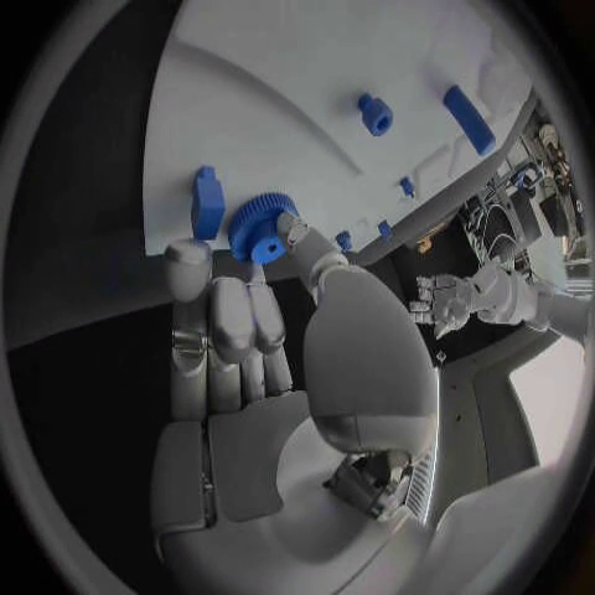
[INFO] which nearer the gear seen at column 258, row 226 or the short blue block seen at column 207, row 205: The short blue block.
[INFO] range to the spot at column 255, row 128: 65 mm.
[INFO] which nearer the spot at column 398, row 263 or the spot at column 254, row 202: The spot at column 254, row 202.
